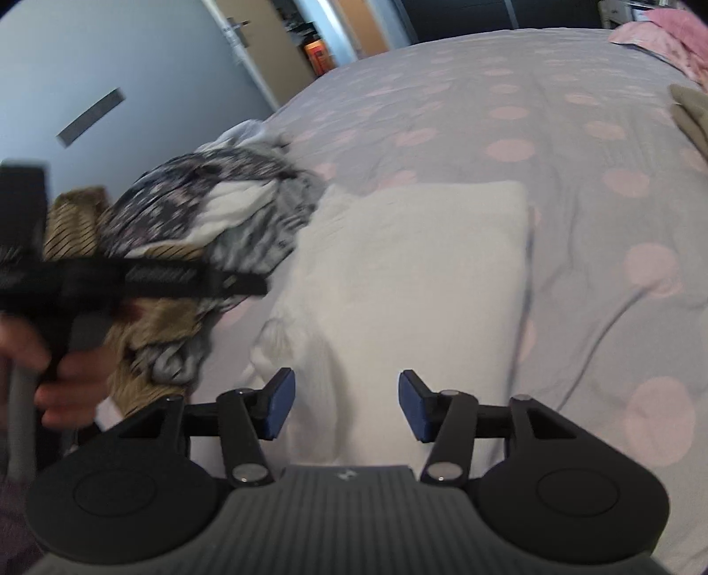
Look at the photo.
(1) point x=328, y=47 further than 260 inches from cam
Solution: No
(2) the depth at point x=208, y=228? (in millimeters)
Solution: Approximately 451 millimeters.
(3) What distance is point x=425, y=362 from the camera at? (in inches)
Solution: 8.6 inches from the camera.
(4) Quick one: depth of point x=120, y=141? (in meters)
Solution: The depth is 1.233 meters.
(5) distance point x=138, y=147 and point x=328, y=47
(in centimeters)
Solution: Just about 265.5 centimeters.
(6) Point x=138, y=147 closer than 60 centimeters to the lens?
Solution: No
